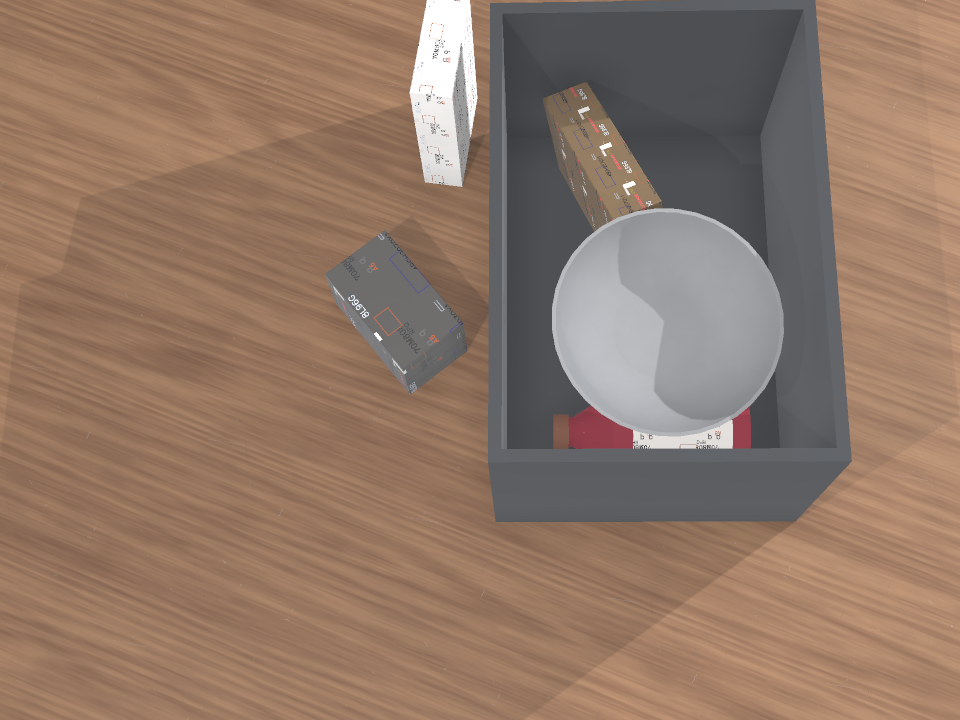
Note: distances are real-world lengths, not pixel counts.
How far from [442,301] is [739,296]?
0.26 meters

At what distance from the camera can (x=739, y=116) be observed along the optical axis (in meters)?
1.26

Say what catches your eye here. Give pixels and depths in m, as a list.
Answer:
- box (397, 311): 1.178 m

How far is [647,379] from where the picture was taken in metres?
1.08

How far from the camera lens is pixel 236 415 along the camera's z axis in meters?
1.24

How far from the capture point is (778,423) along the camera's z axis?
1.21 m

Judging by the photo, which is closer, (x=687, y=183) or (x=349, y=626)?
(x=349, y=626)

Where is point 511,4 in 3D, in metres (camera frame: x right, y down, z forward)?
(0.025, -0.286, 1.104)

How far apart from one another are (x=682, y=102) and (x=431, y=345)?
1.059 feet

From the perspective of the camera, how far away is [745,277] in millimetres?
1072

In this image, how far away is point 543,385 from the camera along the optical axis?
123.1cm

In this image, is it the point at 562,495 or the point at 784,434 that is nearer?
the point at 562,495

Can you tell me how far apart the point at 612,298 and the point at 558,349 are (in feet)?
0.26

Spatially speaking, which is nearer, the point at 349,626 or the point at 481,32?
the point at 349,626

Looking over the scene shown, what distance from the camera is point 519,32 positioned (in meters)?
1.13

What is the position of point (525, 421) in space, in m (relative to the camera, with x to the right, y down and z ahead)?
(0.041, 0.055, 1.221)

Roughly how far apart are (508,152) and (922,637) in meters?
0.57

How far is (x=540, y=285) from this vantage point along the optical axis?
1260 mm
